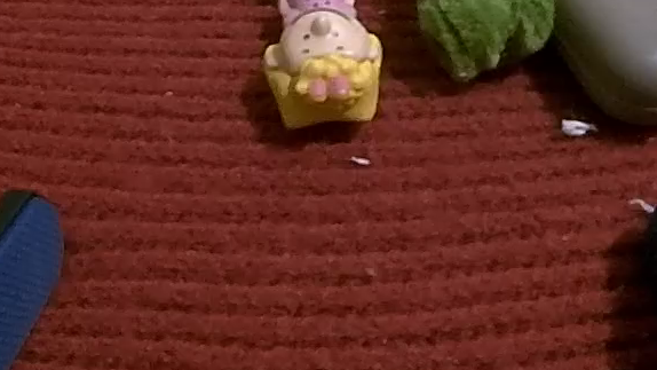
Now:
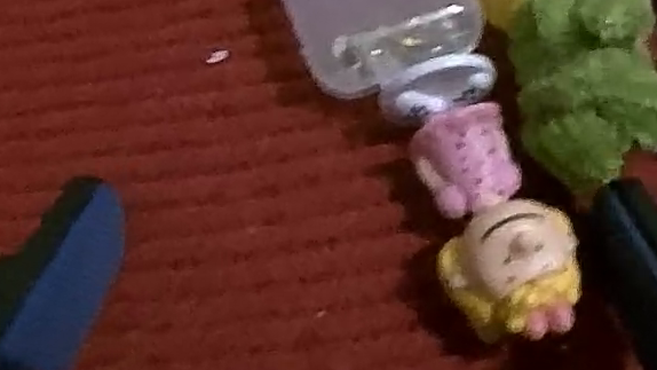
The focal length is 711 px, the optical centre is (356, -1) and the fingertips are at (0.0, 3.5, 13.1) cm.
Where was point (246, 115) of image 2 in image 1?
out of view
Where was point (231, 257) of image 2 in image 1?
[124, 51]
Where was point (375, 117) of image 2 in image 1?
out of view
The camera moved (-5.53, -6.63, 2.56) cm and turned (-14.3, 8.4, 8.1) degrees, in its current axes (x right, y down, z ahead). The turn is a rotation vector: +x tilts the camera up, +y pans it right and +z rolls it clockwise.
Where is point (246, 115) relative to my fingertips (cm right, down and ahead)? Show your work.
In image 1: out of view, so can't triangulate
Depth by eye ≈ 14.7 cm
Right of the camera = (x − centre x) × depth / focal length = (246 − 356) × 14.7 / 711 = -2.3 cm
Down from the camera = (y − centre y) × depth / focal length = (115 − (-1)) × 14.7 / 711 = 2.4 cm
Offset = (right, down, depth) − fingertips = (-2.3, 2.4, 14.7) − (0.0, 3.5, 13.1) = (-2.3, -1.1, 1.6) cm
Is that point where the fingertips would close? no
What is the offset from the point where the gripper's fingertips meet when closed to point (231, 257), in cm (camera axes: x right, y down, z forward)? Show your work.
In image 1: (124, 51)
Lens distortion: large, but it has little effect on this depth
Without the rotation = (124, 51) rotated by (14.3, -8.4, -8.1) degrees = (-3, -87)
Shift in y = -87 − 257 = -344 px
Pixels from centre = -87 − (-1) = -86 px
Depth = (focal length × move down − pixels from centre × move ahead) / shift = (711 × (-6.63) − (-86) × 2.56) / (-344) = (-4713.93 − (-220.16)) / (-344) = -4493.77 / (-344) = 13.1 cm
Right of the camera ≈ -2.4 cm
Down from the camera ≈ 5.0 cm
Offset = (right, down, depth) − fingertips = (-2.4, 5.0, 13.1) − (0.0, 3.5, 13.1) = (-2.4, 1.5, 0.0) cm
Is that point where the fingertips would close? maybe
